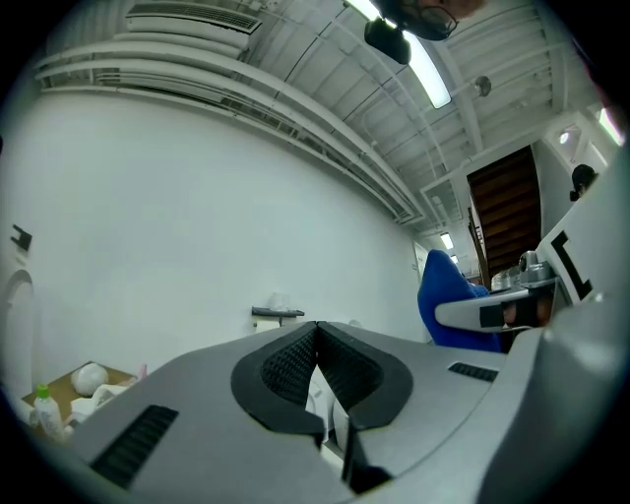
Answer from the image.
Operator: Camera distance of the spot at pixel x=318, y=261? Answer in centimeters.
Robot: Depth: 124.0 cm.
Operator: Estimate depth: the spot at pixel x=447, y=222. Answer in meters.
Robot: Close to 2.689 m.
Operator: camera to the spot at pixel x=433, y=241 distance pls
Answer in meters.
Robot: About 3.827 m from the camera.
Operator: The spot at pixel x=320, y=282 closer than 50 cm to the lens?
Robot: no
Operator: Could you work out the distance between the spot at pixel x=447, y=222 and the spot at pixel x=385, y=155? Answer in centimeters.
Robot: My estimate is 231.0 cm.
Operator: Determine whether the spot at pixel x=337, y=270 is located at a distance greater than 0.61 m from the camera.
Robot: yes
